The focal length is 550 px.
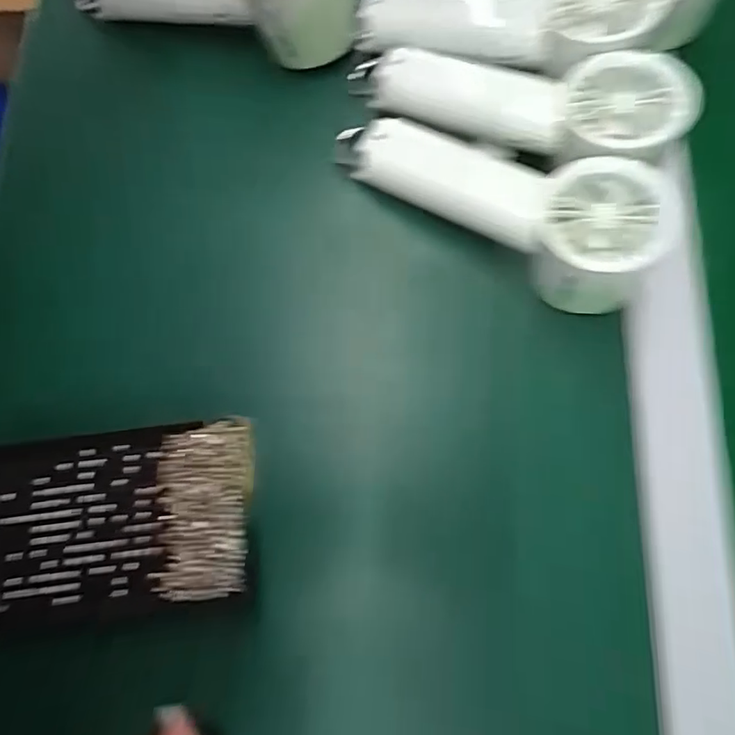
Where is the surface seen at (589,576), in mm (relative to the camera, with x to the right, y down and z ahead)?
(246, 230, 615)

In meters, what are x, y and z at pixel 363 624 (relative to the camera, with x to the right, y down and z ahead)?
(-0.003, 0.277, 0.616)

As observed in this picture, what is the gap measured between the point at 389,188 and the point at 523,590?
49.4 cm

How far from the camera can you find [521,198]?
0.28 metres

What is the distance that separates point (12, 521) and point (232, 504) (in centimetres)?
12.0

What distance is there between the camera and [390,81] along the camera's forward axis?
1.048 ft

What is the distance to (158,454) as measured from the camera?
297 millimetres

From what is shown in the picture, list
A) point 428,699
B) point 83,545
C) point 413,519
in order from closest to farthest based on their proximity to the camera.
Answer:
point 83,545, point 428,699, point 413,519

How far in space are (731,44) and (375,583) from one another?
713 millimetres

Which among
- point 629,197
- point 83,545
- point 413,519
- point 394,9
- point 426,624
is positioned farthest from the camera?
point 413,519

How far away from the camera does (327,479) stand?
72.8cm

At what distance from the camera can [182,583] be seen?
10.88 inches

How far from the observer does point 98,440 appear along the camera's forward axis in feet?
0.99

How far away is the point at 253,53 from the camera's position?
0.37 m

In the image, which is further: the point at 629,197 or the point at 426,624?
the point at 426,624

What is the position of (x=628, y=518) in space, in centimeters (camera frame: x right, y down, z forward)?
(29.9, 17.1, 62.6)

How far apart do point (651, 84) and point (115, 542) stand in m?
0.36

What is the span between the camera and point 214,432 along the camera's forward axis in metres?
0.29

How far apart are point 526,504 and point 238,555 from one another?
0.48 m

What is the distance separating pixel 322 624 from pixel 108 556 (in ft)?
1.24

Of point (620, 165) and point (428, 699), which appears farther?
point (428, 699)

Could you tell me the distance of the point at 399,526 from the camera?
0.69m

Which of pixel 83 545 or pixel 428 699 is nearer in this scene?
pixel 83 545
